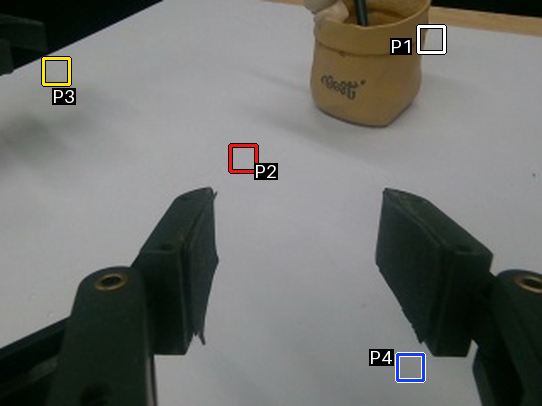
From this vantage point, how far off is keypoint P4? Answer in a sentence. The distance from the camera to keypoint P4 is 16.2 centimetres.
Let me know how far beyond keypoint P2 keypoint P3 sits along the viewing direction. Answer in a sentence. Measured from the camera, keypoint P3 sits behind keypoint P2 by 17.8 centimetres.
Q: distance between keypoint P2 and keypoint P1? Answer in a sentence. The vector from keypoint P2 to keypoint P1 has a length of 24.2 centimetres.
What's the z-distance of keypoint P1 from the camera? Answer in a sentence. The photo places keypoint P1 at a depth of 37.3 centimetres.
